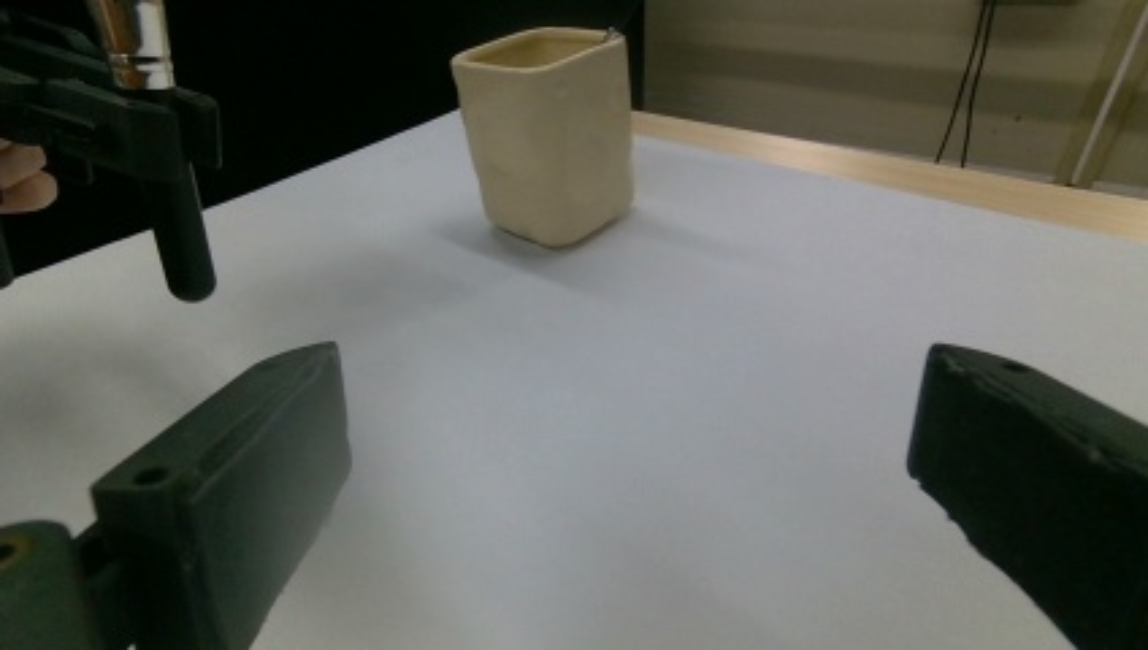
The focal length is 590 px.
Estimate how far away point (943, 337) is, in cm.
26.1
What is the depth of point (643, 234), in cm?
36.5
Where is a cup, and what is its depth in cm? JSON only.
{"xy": [540, 79], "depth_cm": 29.6}
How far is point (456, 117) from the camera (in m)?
0.60
